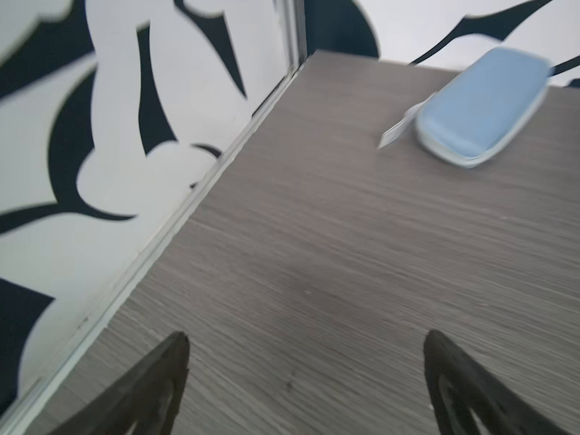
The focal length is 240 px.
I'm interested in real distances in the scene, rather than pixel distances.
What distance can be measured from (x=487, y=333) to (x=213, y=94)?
36.6 cm

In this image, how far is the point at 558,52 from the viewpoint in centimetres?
30.8

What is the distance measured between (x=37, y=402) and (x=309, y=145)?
31.3cm

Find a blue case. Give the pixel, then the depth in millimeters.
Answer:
(481, 108), 240 millimeters

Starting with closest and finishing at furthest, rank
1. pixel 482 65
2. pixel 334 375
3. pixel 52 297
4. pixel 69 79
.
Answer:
pixel 334 375 < pixel 69 79 < pixel 52 297 < pixel 482 65

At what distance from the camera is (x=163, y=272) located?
227 mm

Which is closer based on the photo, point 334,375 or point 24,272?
point 334,375

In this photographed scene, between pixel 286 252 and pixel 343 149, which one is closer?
pixel 286 252

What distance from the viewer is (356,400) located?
0.158 m

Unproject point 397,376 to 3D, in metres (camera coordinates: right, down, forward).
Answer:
(0.073, 0.099, 0.162)

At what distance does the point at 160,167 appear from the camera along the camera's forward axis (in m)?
0.286

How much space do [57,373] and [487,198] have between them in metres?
0.388

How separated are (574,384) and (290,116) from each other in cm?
34.6

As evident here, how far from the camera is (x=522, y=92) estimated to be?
24.4 cm

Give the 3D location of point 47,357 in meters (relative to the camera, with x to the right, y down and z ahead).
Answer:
(-0.221, 0.119, 0.230)

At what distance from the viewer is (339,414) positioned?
0.511ft

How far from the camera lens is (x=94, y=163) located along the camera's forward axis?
22.4cm

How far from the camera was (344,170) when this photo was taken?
0.267 m
